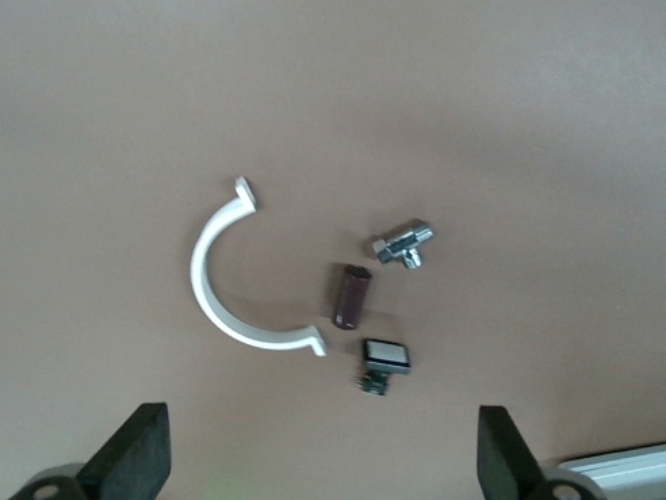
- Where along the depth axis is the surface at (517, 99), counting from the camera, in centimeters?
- Around 47.8 cm.
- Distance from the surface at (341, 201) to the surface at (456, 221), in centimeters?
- Around 11.8 cm.
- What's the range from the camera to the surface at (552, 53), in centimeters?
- Around 46.2 cm.
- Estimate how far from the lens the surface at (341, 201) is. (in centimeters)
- Around 50.9 cm.
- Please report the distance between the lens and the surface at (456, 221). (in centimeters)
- Around 52.4 cm.
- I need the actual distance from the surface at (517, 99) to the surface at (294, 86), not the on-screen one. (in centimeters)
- Around 20.7 cm.
